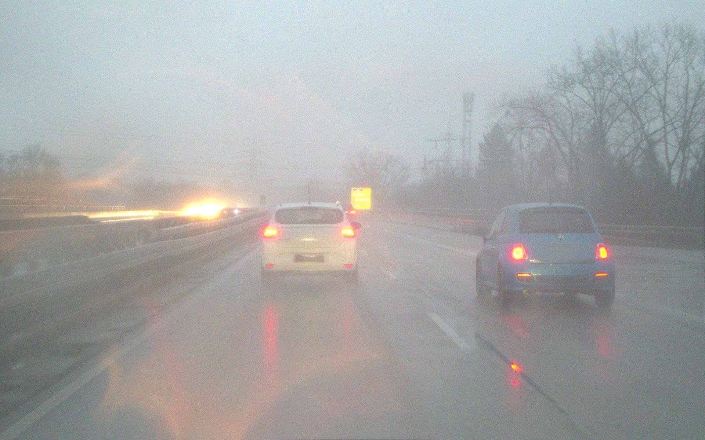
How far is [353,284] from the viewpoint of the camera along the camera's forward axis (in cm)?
2097

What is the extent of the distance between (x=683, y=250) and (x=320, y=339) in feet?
22.2

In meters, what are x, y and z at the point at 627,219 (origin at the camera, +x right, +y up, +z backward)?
(3.67, -0.04, -16.64)

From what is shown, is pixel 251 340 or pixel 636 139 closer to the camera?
pixel 636 139

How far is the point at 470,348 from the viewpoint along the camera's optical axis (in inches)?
658

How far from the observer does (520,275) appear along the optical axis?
16652 mm

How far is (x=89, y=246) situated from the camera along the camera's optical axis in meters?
17.8

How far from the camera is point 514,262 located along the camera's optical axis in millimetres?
16778

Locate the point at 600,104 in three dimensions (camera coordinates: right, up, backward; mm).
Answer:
(3309, 1458, -16648)

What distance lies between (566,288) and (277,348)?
19.7 ft

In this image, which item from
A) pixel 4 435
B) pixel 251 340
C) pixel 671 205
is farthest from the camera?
pixel 251 340

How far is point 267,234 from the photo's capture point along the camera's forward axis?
21002 millimetres

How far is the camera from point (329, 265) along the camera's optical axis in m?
21.0

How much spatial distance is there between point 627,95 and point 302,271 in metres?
6.79

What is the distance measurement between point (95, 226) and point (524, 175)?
8951 millimetres

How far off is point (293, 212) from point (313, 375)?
2718 mm

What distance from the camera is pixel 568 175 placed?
656 inches

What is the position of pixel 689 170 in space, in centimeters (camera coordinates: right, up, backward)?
(445, 58, -1648)

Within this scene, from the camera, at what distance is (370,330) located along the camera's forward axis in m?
20.9

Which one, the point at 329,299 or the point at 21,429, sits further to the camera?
the point at 329,299

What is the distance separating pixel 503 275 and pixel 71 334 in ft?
19.1

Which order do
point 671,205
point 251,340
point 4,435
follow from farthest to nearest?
point 251,340 → point 671,205 → point 4,435

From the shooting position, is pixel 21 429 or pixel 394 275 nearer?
pixel 21 429
